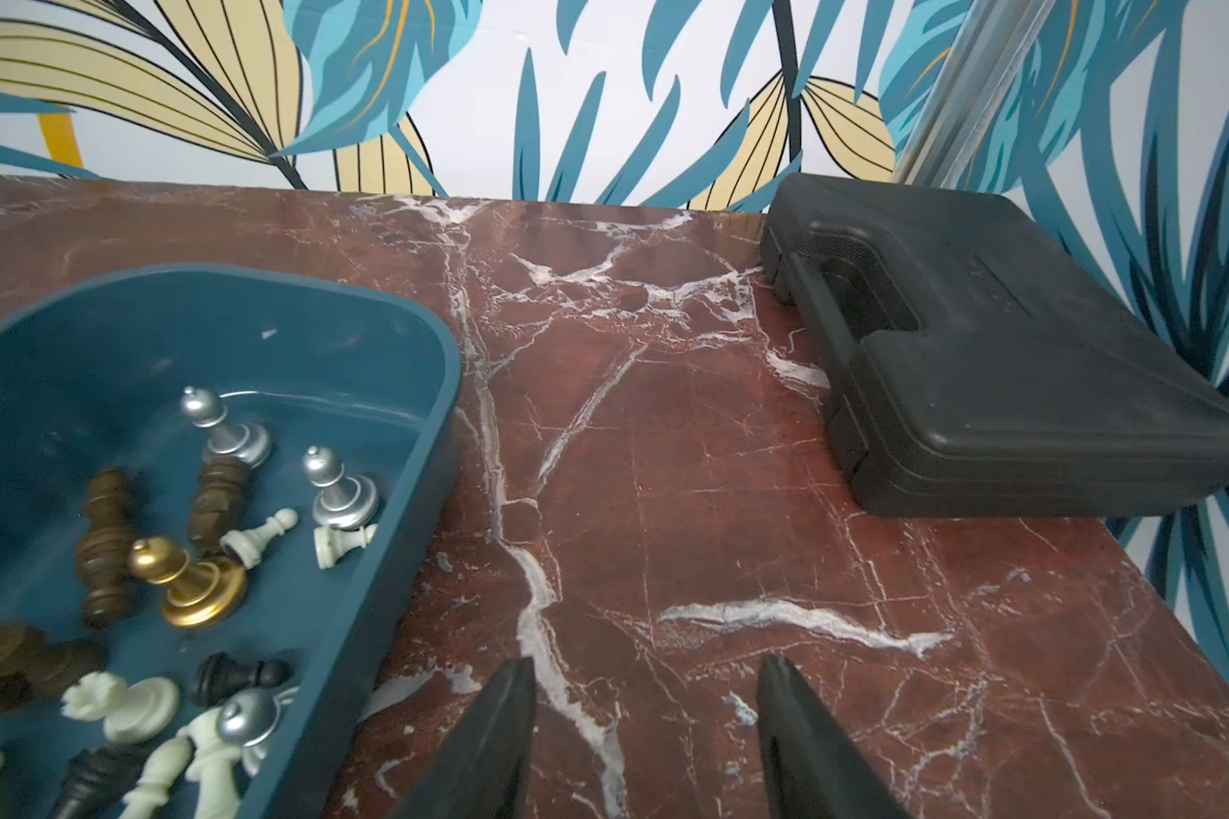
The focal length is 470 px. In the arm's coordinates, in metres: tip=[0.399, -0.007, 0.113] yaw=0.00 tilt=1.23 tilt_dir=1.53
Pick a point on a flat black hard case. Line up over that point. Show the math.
Flat black hard case: at (1001, 349)
Spot straight below the gripper: (613, 772)
Error right in the picture ≈ 0.180 m
Error up in the picture ≈ 0.156 m
Picture right, in the arm's axes = (cos(yaw), sin(yaw)) = (cos(0.00), sin(0.00)) = (1.000, 0.000)
Picture up, in the arm's axes = (-sin(yaw), cos(yaw)) = (0.000, 1.000)
Move = error right × picture right + error up × picture up = 0.180 × (1.000, 0.000) + 0.156 × (0.000, 1.000) = (0.180, 0.156) m
Goal = tip + move = (0.399, -0.007) + (0.180, 0.156) = (0.579, 0.149) m
Distance to move = √(0.180² + 0.156²) = 0.238 m
Lined up to begin with (within 0.02 m)? 0.238 ≥ 0.02, so no
